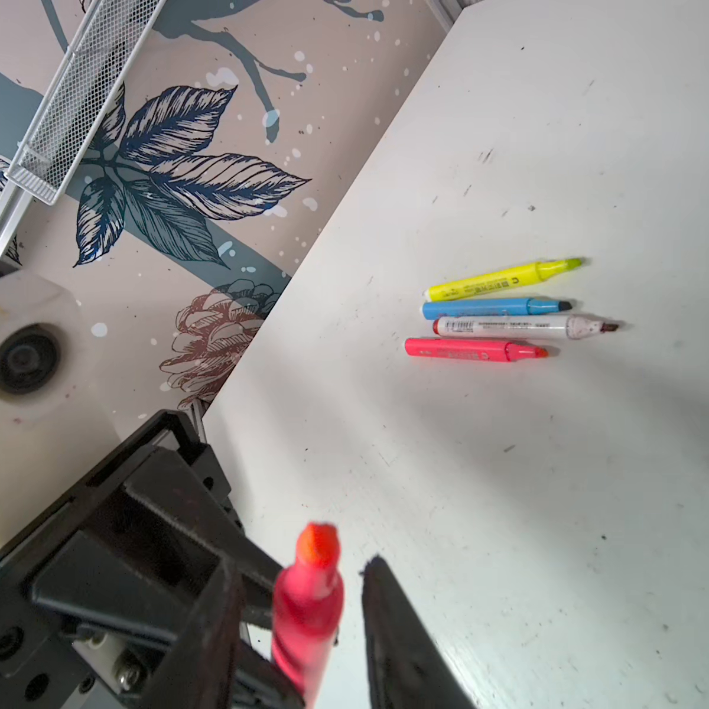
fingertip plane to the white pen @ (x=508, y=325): 20.3 centimetres
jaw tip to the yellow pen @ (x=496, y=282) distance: 29.0 centimetres
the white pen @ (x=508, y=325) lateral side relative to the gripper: right
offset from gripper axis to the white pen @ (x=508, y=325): 15.4 centimetres right and 2.9 centimetres down
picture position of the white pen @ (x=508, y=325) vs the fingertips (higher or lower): higher
